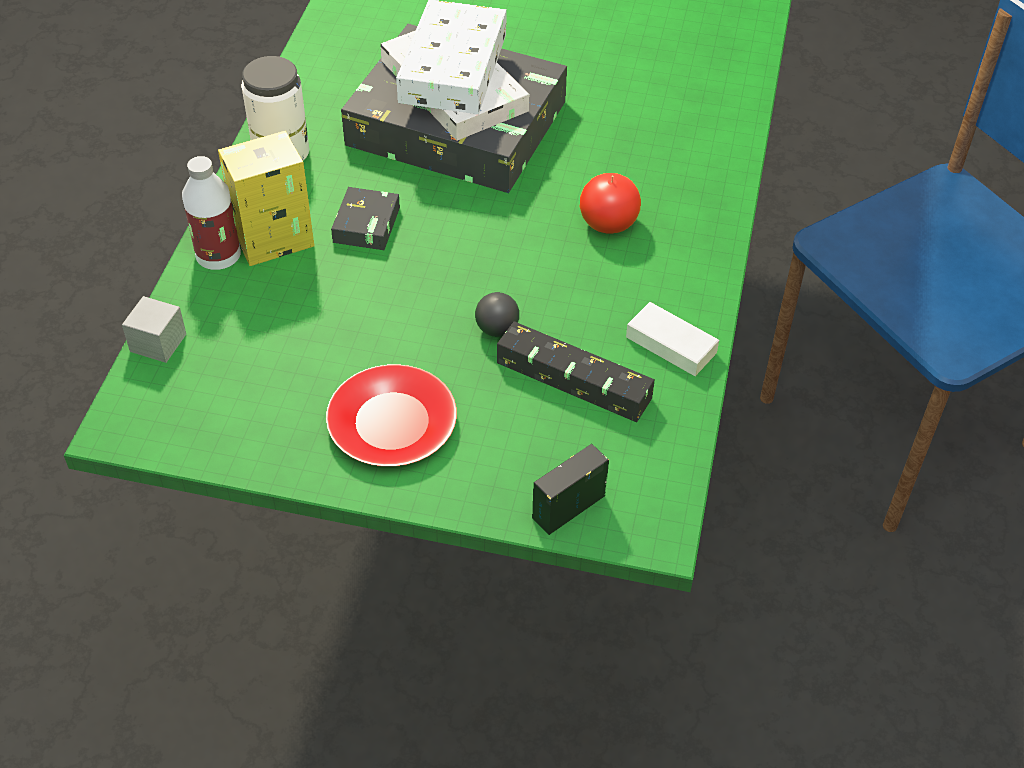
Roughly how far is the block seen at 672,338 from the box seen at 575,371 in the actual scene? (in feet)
0.5 ft
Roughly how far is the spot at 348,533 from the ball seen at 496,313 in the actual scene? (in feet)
3.6 ft
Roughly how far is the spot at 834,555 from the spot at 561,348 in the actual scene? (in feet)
3.9 ft
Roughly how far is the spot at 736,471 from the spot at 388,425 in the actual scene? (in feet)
4.2 ft
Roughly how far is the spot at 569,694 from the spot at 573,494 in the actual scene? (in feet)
3.4 ft
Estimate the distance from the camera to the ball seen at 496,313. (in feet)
5.8 ft
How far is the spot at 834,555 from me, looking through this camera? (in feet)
8.9 ft
